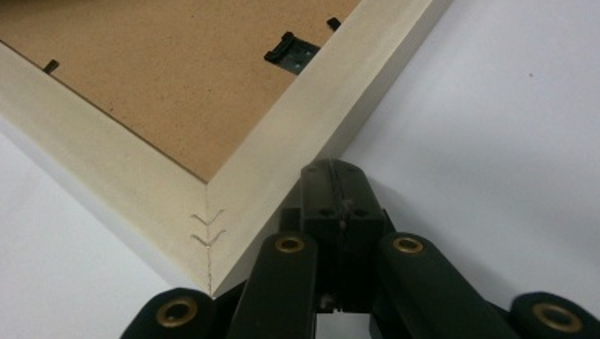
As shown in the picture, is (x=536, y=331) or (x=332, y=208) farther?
(x=332, y=208)

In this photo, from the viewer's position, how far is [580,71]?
124mm

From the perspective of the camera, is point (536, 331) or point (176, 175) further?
point (176, 175)

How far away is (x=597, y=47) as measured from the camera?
127mm

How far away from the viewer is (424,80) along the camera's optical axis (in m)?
0.131

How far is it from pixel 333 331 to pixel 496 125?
87 mm

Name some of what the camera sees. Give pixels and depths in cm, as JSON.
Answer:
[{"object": "small black clip", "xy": [292, 53], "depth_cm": 14.5}]

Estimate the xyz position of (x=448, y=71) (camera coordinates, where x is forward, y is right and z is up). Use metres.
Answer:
(0.132, 0.056, 0.037)

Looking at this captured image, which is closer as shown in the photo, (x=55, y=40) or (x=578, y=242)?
(x=578, y=242)

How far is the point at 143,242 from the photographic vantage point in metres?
0.098

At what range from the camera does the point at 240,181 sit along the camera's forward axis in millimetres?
104

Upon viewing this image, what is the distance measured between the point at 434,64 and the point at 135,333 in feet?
0.426

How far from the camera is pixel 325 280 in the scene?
78mm

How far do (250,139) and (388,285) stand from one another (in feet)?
0.225

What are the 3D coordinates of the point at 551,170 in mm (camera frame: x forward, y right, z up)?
(110, 79, 0)

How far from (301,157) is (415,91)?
57 mm

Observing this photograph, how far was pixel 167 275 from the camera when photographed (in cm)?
9.3

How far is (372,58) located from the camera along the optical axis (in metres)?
0.115
